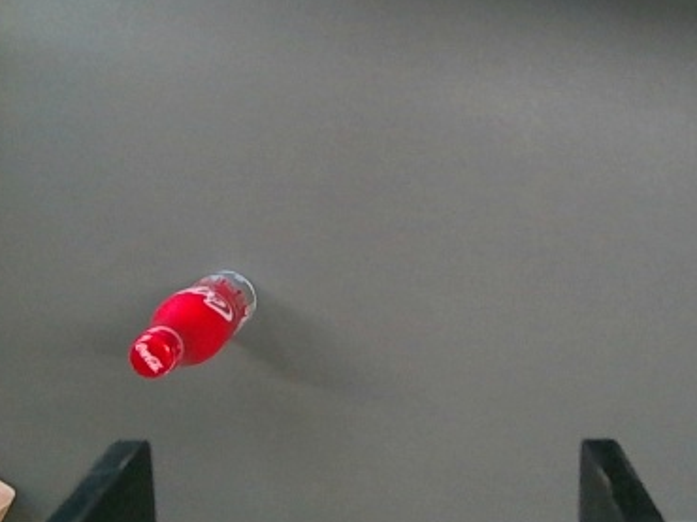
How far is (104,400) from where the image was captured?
703 millimetres

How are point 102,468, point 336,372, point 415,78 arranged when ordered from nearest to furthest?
point 102,468 → point 415,78 → point 336,372

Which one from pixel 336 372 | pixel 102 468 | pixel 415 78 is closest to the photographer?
pixel 102 468

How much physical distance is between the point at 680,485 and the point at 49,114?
644mm

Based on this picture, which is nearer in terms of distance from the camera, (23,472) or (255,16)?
(255,16)

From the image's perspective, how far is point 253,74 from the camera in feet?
2.072

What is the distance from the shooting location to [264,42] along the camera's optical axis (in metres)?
0.625

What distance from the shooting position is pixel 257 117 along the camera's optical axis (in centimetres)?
63.9

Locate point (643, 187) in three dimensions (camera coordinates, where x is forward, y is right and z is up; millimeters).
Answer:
(618, 252, 62)

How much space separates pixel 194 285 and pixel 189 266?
0.084ft

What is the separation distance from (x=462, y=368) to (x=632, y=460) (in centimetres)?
18.6

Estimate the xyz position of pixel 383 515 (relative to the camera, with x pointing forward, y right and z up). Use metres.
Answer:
(0.700, 0.033, -0.229)

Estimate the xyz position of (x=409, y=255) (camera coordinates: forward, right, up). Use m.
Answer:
(0.649, 0.053, 0.005)

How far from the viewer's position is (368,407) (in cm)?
67.8

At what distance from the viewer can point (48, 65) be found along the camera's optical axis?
0.648m

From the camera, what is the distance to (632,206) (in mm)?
622

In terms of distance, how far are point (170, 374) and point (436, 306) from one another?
0.798 feet

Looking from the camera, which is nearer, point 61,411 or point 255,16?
point 255,16

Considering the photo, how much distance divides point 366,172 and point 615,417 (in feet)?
1.017

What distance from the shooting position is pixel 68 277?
2.236 ft

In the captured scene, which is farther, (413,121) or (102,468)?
(413,121)

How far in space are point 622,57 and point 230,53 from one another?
0.331m

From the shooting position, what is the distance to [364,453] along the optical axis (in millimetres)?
687
